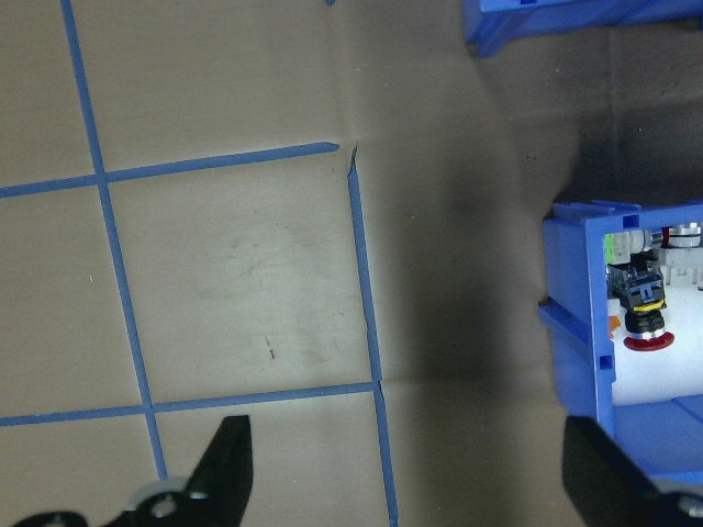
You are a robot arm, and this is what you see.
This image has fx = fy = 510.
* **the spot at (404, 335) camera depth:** 49.6 cm
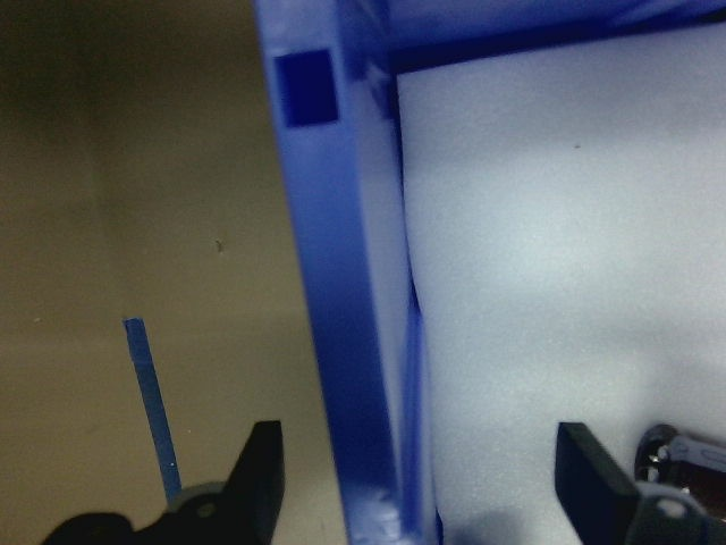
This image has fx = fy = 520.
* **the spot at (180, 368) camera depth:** 24.6 cm
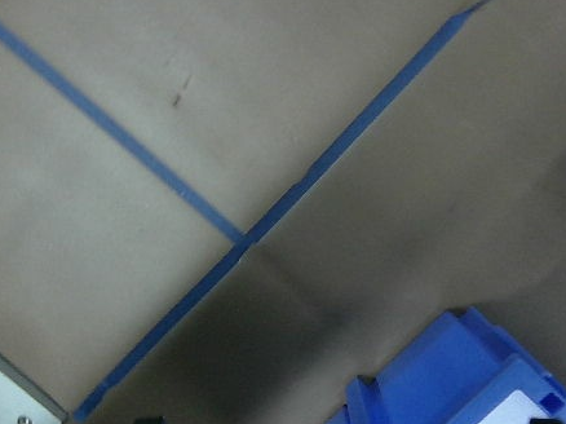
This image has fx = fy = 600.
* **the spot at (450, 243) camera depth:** 37.6 cm
